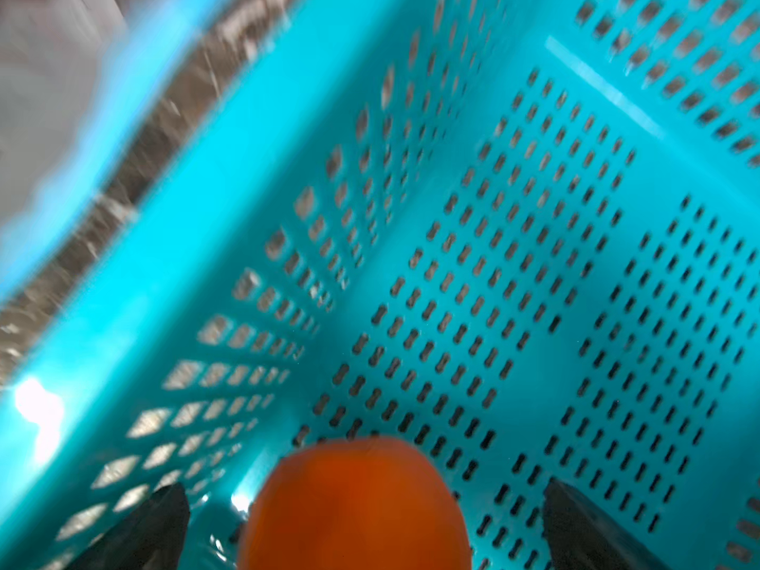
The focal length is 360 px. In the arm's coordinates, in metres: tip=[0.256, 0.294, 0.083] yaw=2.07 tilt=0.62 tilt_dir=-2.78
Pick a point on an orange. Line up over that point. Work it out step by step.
Orange: at (354, 523)
Spot straight below the gripper: (364, 503)
Offset right in the image ≈ -0.003 m
Offset up in the image ≈ -0.004 m
Image right, in the arm's axes = (cos(yaw), sin(yaw)) = (cos(2.07), sin(2.07)) = (-0.479, 0.878)
Image up, in the arm's axes = (-sin(yaw), cos(yaw)) = (-0.878, -0.479)
Move = offset right × image right + offset up × image up = -0.003 × (-0.479, 0.878) + (-0.004) × (-0.878, -0.479) = (0.005, -0.001) m
Goal = tip + move = (0.256, 0.294) + (0.005, -0.001) = (0.261, 0.293) m
Length of the move = √(0.005² + (-0.001)²) = 0.005 m
Lined up already (within 0.02 m)? 0.005 < 0.02, so yes
